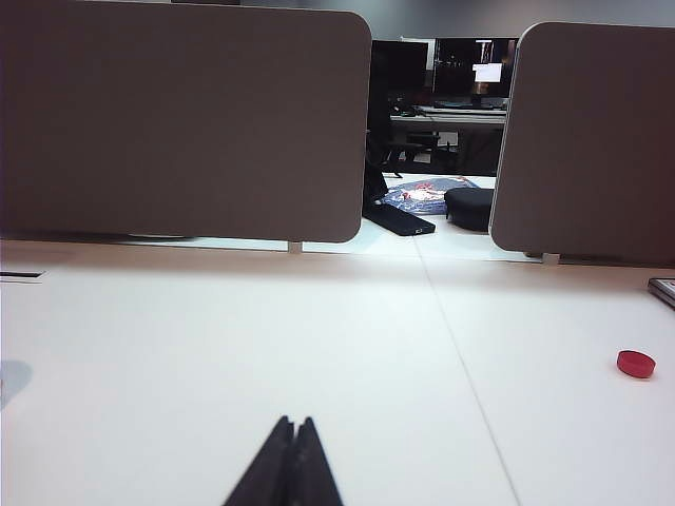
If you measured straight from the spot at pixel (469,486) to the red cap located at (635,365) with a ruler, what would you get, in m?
0.241
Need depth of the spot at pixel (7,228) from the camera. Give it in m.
0.740
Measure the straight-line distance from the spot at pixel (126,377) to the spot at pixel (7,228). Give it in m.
0.472
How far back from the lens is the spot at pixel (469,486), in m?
0.330
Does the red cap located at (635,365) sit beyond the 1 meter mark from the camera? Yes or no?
no
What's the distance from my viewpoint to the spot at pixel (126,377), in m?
0.430
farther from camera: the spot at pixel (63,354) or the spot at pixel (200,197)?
spot at pixel (200,197)
